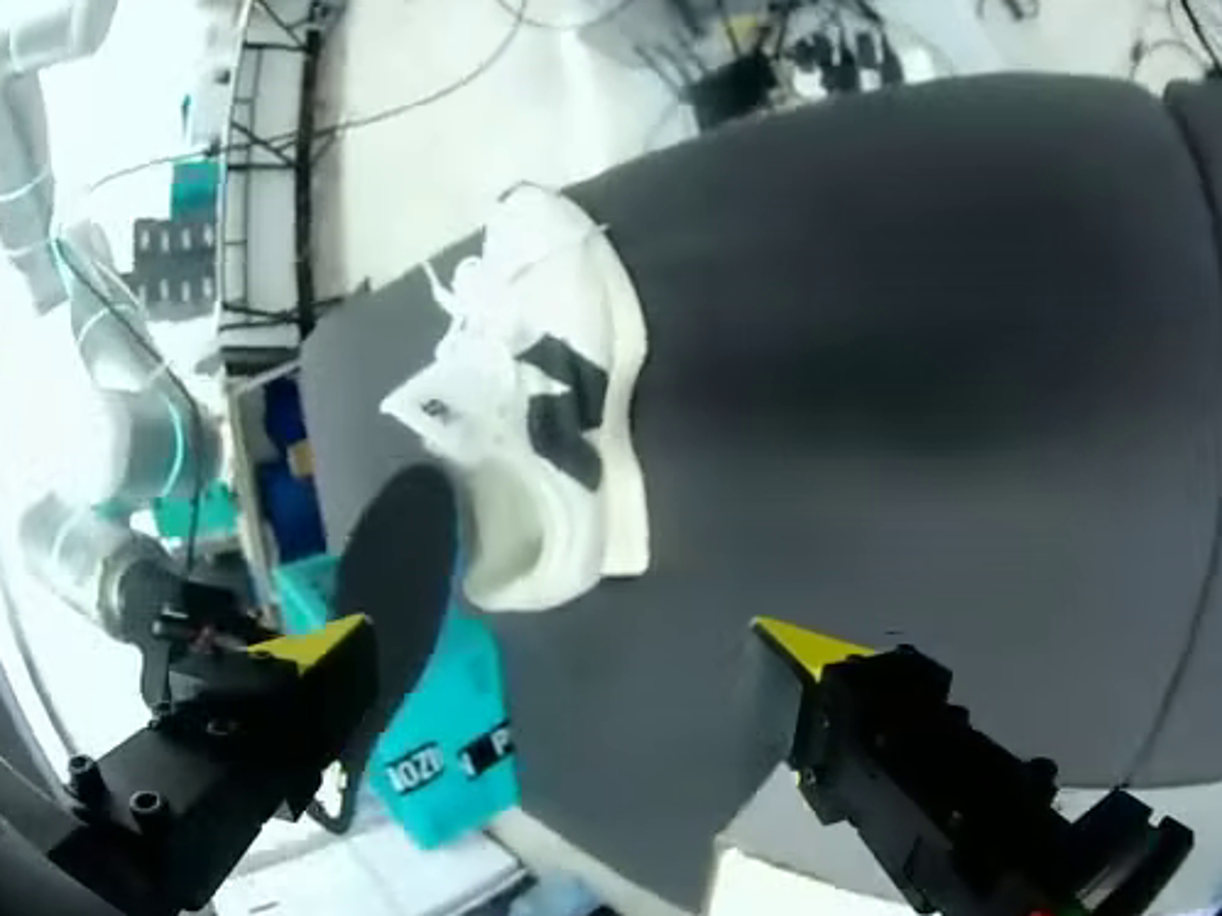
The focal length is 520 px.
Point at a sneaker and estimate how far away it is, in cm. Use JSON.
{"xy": [520, 400], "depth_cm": 30.6}
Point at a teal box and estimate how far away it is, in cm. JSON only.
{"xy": [444, 772], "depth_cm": 48.0}
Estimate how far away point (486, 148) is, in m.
1.587
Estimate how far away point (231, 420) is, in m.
2.212
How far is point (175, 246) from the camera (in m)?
2.020
